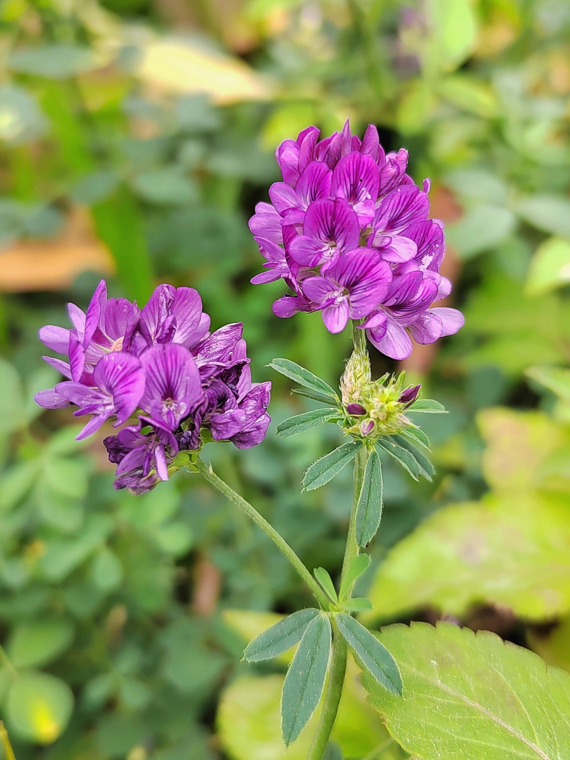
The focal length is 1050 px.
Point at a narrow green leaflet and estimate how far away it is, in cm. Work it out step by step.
Pixel: (305, 679)
Edge pixels: (286, 744), (324, 615)
Size in pixels = sqrt((324 - 286)^2 + (744 - 615)^2) = 134 px
Real size: about 1.7 cm
Depth = focal length * real size / size in pixels = 1050 * 1.7 / 134 = 13.3 cm
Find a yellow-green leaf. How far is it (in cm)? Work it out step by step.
Pixel: (38, 707)
Edge pixels: (35, 741), (42, 672)
Size in pixels = sqrt((42 - 35)^2 + (741 - 672)^2) = 69 px
Real size: about 1.2 cm
Depth = focal length * real size / size in pixels = 1050 * 1.2 / 69 = 18.3 cm
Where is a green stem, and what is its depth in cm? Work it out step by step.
Pixel: (264, 527)
Edge pixels: (198, 457), (329, 603)
Size in pixels = sqrt((329 - 198)^2 + (603 - 457)^2) = 196 px
Real size: about 2.5 cm
Depth = focal length * real size / size in pixels = 1050 * 2.5 / 196 = 13.4 cm
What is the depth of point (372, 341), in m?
0.134
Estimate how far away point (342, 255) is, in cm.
13.0
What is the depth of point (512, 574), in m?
0.188
